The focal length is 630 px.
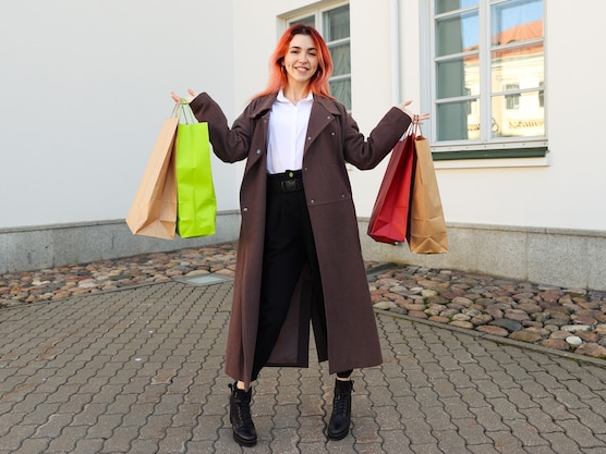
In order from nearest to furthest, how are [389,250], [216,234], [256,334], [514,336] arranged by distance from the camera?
1. [256,334]
2. [514,336]
3. [389,250]
4. [216,234]

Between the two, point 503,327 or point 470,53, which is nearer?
point 503,327

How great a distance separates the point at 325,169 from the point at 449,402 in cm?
155

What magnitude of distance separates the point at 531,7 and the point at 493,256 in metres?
2.61

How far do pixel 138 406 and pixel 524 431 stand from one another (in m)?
2.10

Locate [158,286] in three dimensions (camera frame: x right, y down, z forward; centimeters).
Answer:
(-162, 67, 704)

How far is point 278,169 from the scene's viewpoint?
310 cm

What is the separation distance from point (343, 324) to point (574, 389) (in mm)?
1593

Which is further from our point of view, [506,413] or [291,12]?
[291,12]

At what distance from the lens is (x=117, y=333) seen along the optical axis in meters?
5.19

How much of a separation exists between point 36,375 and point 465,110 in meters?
5.23

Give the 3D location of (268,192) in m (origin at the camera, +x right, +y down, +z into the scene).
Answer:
(-0.17, -0.17, 3.09)

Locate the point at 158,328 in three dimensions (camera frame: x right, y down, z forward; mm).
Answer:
(-1232, 865, 5339)

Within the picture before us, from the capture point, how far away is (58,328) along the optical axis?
5.37 metres

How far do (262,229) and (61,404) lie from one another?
1.72m

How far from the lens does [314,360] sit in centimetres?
436

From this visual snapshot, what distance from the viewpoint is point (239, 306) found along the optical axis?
3.09m

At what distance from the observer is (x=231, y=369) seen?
122 inches

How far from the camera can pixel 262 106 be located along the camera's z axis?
3.11 meters

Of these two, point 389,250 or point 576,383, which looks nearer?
point 576,383

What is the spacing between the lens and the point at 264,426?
3.31 meters

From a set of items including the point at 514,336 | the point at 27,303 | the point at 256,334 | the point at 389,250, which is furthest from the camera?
the point at 389,250

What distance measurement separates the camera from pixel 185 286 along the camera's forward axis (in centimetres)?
699
